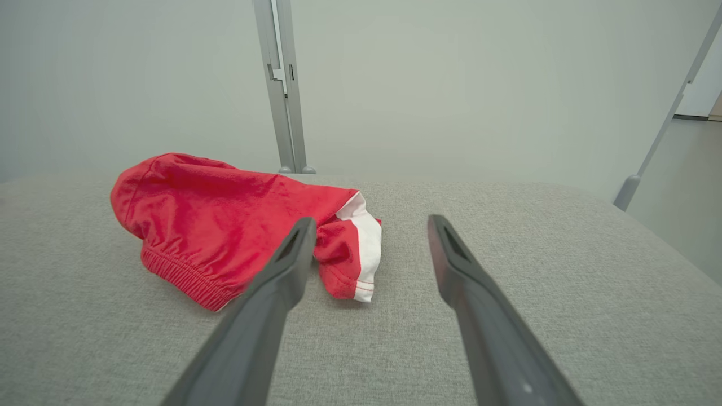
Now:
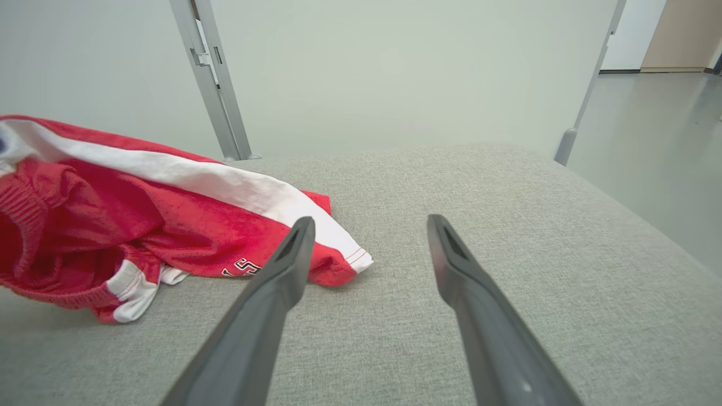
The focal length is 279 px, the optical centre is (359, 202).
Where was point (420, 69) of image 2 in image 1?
[482, 100]
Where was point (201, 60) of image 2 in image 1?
[275, 74]
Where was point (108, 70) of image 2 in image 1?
[192, 76]
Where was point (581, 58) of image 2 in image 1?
[654, 105]
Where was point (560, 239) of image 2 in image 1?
[638, 302]
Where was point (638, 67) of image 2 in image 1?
[707, 115]
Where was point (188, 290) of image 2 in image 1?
hidden
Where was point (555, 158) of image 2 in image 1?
[614, 202]
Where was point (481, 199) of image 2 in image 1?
[552, 246]
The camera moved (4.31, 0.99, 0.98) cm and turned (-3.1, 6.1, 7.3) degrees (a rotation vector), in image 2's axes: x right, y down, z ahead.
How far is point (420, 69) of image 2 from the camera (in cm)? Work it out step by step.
In image 1: (482, 100)
Lens distortion: small
Corrected for the turn = (482, 100) rotated by (3.1, -6.1, -7.3) degrees = (436, 74)
Parallax in x = 436 - 420 = 16 px
Pixels from centre = 436 - 359 = 77 px
Depth = (focal length * move right - pixels from centre * move ahead) / parallax = (279 * 4.31 - 77 * 0.98) / 16 = (1202.49 - 75.46) / 16 = 1127.03 / 16 = 70.4 cm
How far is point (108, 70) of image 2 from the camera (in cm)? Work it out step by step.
In image 1: (192, 76)
Lens distortion: too large to triangulate
Depth by eye ≈ 60.0 cm
